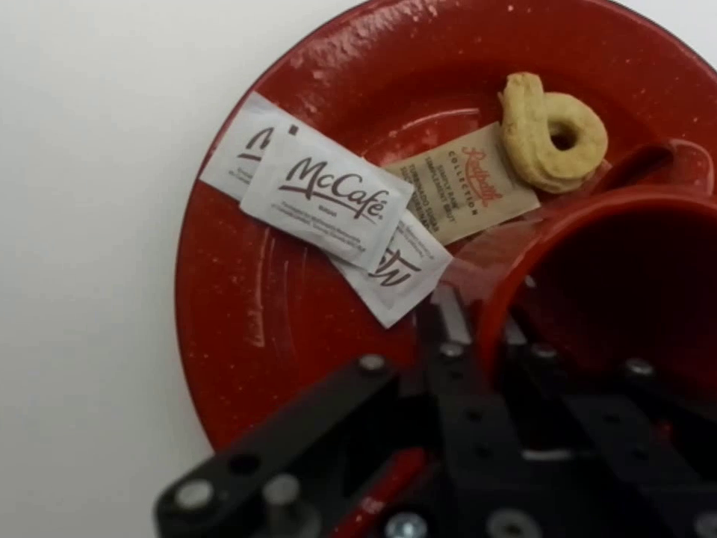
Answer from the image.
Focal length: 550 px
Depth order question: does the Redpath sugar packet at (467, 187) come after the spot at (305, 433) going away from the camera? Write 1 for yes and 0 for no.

1

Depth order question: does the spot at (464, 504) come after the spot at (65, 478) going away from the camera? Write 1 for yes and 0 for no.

0

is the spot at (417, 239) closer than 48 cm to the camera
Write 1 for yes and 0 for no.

1

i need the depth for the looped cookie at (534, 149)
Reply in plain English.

It's about 23.5 cm away.

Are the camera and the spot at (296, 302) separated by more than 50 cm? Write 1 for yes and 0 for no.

0

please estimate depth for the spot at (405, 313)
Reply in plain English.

It's 24.8 cm away.

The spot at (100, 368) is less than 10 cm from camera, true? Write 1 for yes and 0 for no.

0

